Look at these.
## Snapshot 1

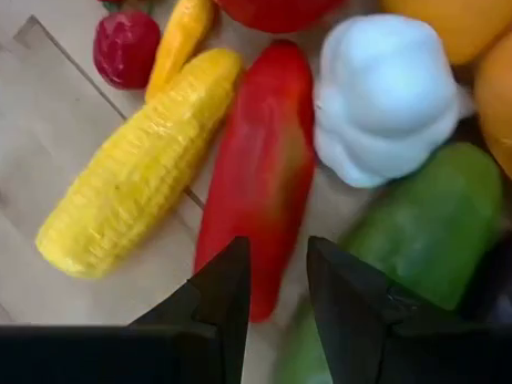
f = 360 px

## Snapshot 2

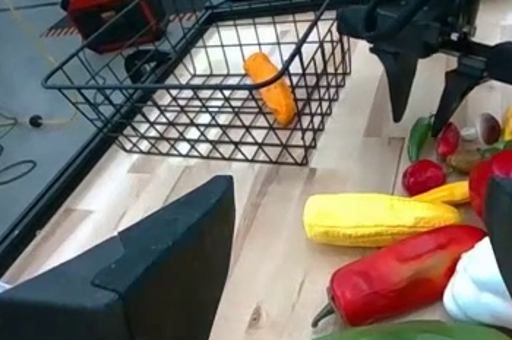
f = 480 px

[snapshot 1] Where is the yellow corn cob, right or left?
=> left
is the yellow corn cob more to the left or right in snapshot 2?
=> right
